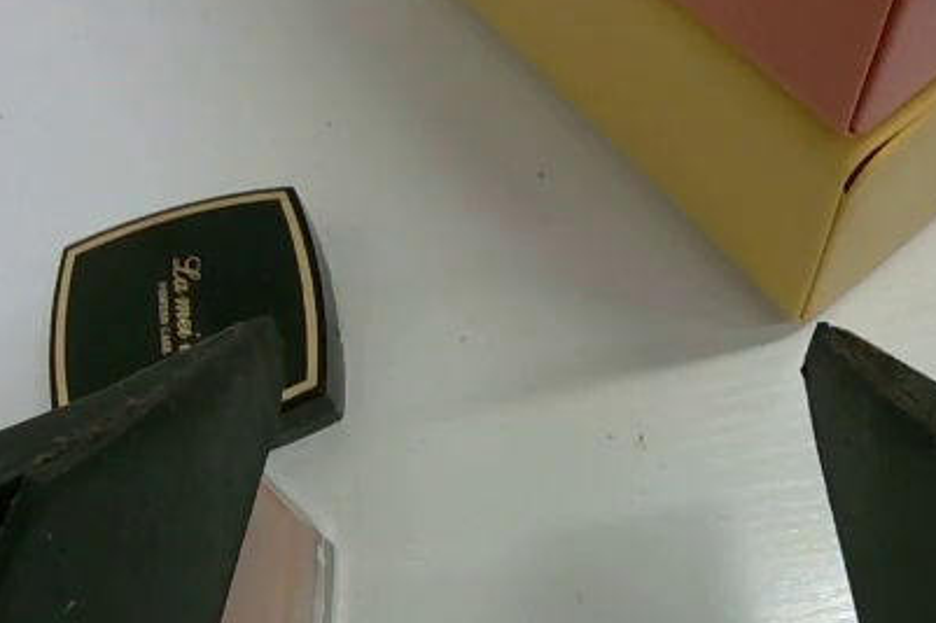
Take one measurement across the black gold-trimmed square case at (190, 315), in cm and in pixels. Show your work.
Real size ~ 7.0 cm
Opposite edges: (52, 315), (334, 315)
Apparent size = 334 - 52 = 282 px
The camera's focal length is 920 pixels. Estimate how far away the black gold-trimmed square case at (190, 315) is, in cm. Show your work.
Distance from the camera = focal length * real size / apparent size = 920 * 7.0 / 282 = 22.8 cm
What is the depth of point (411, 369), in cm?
22.9
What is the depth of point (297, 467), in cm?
21.8
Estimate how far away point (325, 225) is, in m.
0.254
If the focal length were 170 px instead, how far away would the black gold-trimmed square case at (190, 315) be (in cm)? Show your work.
Distance from the camera = focal length * real size / apparent size = 170 * 7.0 / 282 = 4.2 cm
